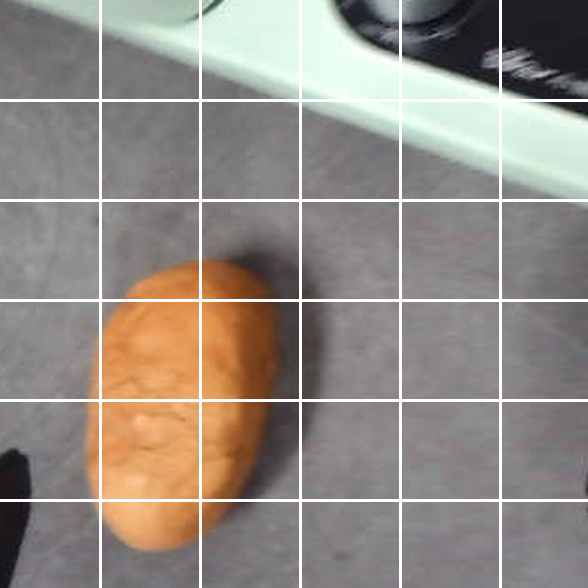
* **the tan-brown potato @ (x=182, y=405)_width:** 5.5cm
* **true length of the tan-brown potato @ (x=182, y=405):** 8.7cm
